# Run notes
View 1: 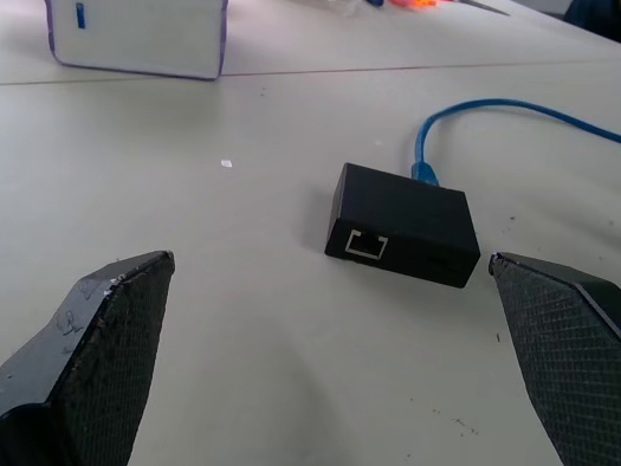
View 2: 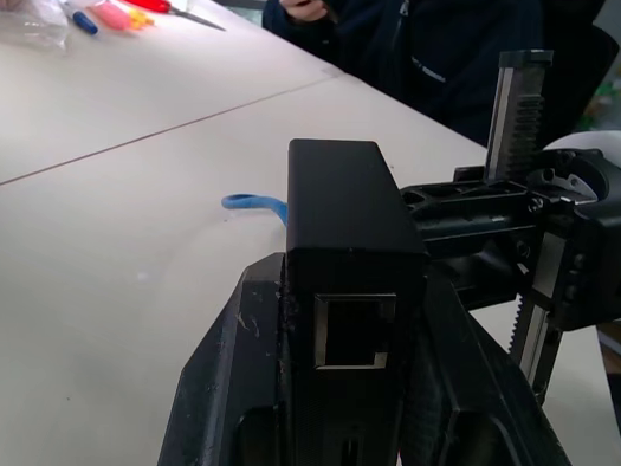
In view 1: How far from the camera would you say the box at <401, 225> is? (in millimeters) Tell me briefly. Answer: The box at <401, 225> lies at roughly 179 mm from the camera.
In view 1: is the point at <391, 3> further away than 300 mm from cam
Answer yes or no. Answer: yes
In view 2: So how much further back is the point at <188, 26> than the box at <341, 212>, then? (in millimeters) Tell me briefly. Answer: With the box at <341, 212> set to zero depth, the point at <188, 26> sits at 536 mm.
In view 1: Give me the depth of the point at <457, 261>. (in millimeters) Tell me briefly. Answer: The distance from the camera to the point at <457, 261> is 179 mm.
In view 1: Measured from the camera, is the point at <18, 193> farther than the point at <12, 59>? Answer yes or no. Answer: no
